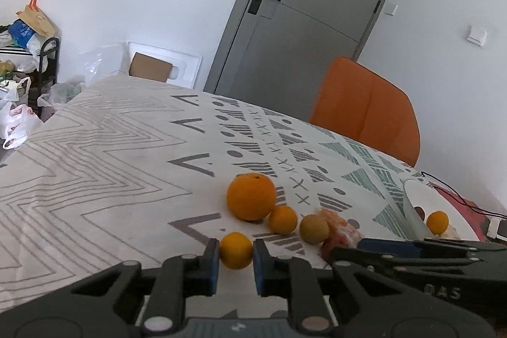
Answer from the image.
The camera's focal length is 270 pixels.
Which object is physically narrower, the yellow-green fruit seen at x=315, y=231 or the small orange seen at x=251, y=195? yellow-green fruit
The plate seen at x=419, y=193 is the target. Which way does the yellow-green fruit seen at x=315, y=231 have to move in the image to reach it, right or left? right
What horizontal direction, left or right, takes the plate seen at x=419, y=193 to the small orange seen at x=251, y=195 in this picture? left
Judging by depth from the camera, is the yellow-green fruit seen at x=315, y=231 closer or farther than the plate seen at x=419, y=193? closer
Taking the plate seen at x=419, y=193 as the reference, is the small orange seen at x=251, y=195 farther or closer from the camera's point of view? closer
